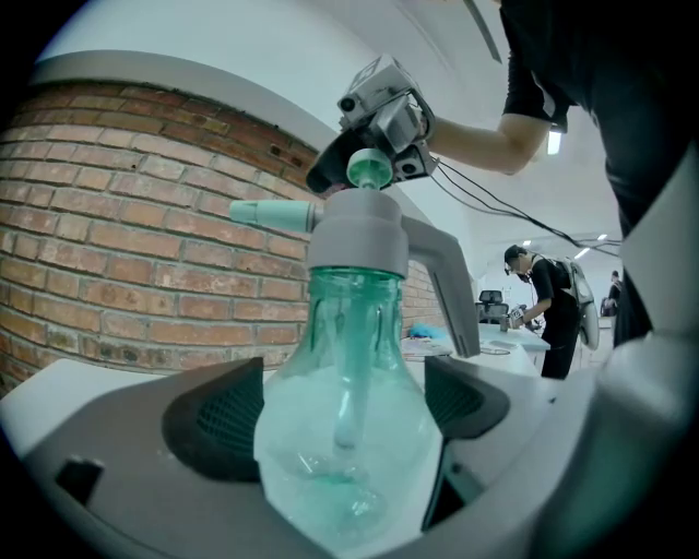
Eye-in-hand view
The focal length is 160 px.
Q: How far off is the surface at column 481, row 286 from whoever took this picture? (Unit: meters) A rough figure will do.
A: 2.64 meters
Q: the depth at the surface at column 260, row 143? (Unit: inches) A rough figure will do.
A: 15 inches
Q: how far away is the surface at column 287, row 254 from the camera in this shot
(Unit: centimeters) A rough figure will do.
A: 44 centimeters
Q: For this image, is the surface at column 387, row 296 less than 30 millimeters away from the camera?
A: no
